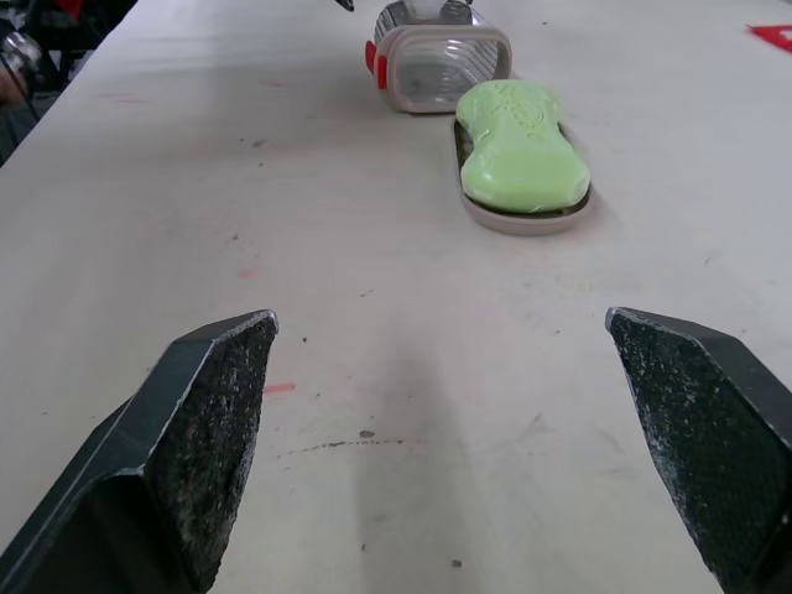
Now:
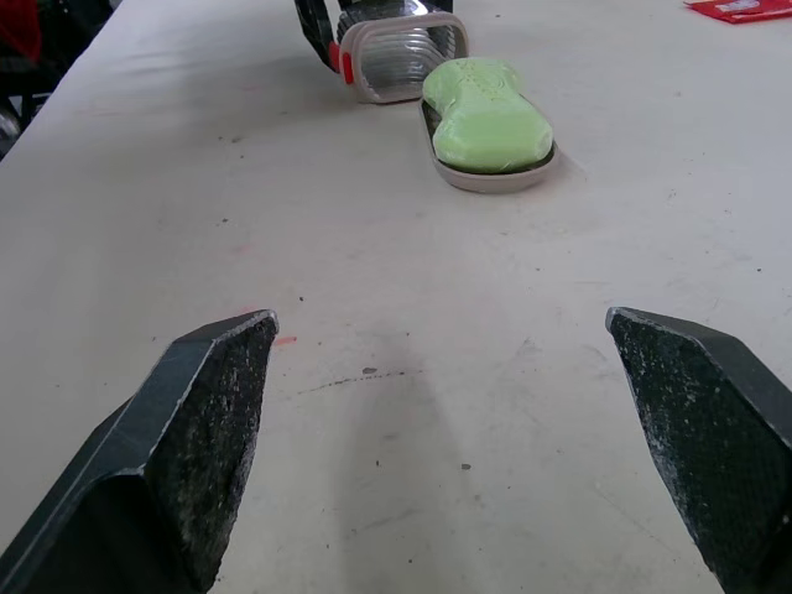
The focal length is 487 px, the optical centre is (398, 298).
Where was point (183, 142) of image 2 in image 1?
[204, 141]
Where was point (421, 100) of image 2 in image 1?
[454, 118]
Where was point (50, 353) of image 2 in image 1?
[41, 373]
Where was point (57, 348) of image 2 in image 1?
[49, 369]
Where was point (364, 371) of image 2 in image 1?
[361, 435]
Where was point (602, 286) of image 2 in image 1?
hidden
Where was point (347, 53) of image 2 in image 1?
[383, 57]
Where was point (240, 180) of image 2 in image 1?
[257, 191]
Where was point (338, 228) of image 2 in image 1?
[352, 259]
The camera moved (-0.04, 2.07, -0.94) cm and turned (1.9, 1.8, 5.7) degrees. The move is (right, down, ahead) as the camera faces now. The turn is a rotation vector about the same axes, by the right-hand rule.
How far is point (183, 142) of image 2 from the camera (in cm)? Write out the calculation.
Same point in image 1: (204, 141)
Lens distortion: small
Without the rotation = (204, 141) rotated by (-1.9, -1.8, -5.7) degrees = (174, 177)
Disparity in y = 177 - 142 = 35 px
Pixels from centre = 177 - 298 = -121 px
Depth = (focal length * move down - pixels from centre * move ahead) / disparity = (487 * 2.07 - (-121) * (-0.94)) / 35 = (1008.09 - 113.74) / 35 = 894.35 / 35 = 25.6 cm
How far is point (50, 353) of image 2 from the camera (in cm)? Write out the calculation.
Same point in image 1: (41, 373)
Lens distortion: small
Without the rotation = (41, 373) rotated by (-1.9, -1.8, -5.7) degrees = (25, 429)
Disparity in y = 429 - 353 = 76 px
Pixels from centre = 429 - 298 = 131 px
Depth = (focal length * move down - pixels from centre * move ahead) / disparity = (487 * 2.07 - 131 * (-0.94)) / 76 = (1008.09 - (-123.14)) / 76 = 1131.23 / 76 = 14.9 cm
